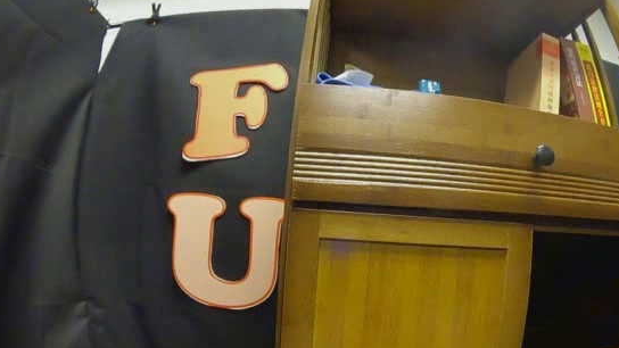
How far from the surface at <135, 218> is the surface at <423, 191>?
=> 81.6 cm
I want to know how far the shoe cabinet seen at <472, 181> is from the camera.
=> 36.7 cm
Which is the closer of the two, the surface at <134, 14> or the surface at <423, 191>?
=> the surface at <423, 191>
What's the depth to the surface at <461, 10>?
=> 73.2 cm
